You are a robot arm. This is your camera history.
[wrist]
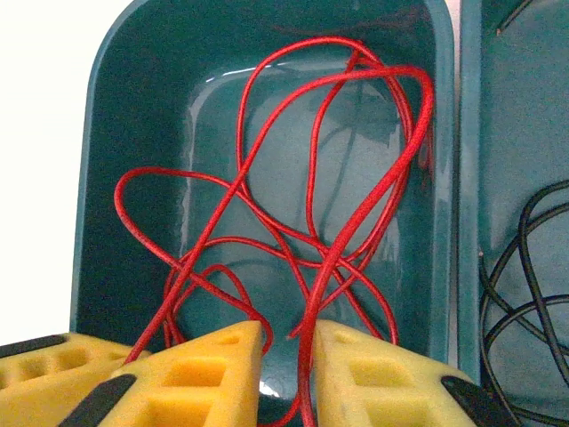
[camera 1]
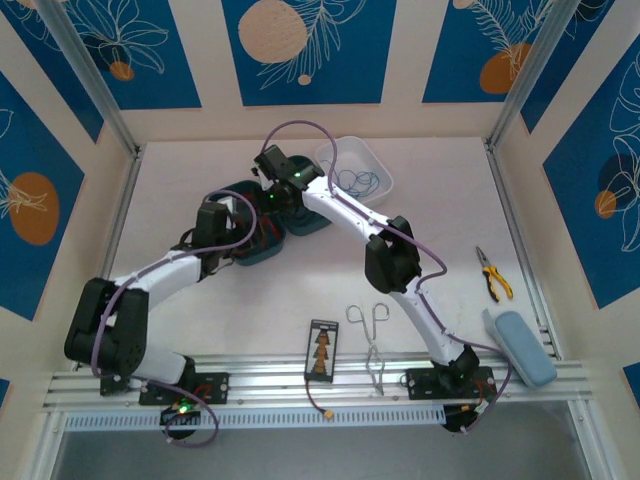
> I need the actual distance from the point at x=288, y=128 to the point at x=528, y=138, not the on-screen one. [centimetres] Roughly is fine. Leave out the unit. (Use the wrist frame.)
12
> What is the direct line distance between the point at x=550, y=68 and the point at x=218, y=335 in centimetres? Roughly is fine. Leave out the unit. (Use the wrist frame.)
18
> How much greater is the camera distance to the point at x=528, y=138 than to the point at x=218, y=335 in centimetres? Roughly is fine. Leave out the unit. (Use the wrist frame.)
8
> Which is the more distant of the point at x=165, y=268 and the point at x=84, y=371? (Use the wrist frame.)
point at x=165, y=268
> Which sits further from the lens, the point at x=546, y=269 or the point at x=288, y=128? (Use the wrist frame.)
point at x=288, y=128
